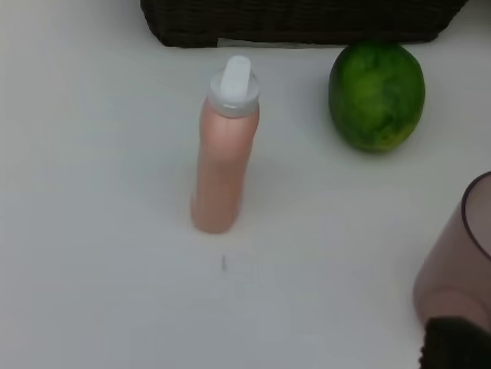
With respect to the gripper tips, the lateral displacement of the green fruit seen at (x=376, y=87) is 12.7 cm right.
Compared with the jaws, the translucent mauve cup seen at (x=475, y=274) is off to the right.
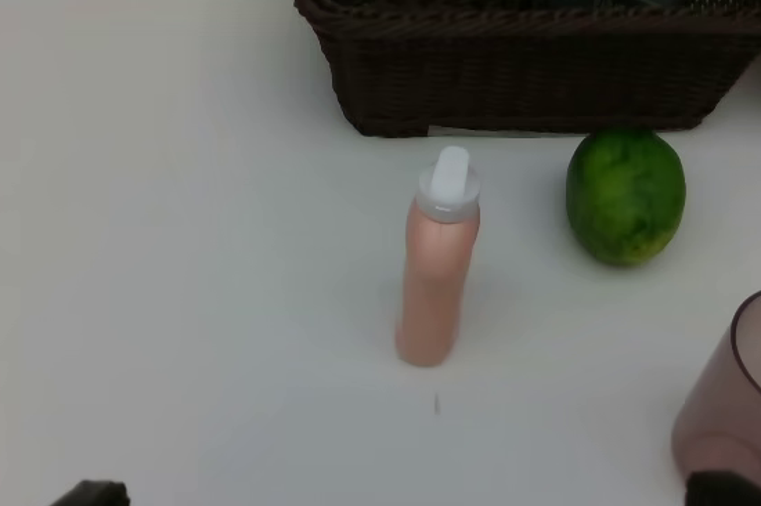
With respect to the gripper tips, the lateral displacement of the green fruit seen at (x=626, y=179) is 12.3 cm right.
Compared with the jaws, the dark basket seen at (x=432, y=43) is off to the right.
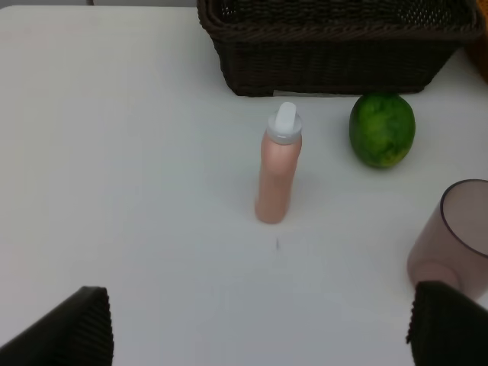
With respect to the gripper tips, the lateral displacement of the translucent mauve cup seen at (x=450, y=252) is 14.1 cm right.
Compared with the jaws, the dark basket seen at (x=299, y=46) is off to the right.
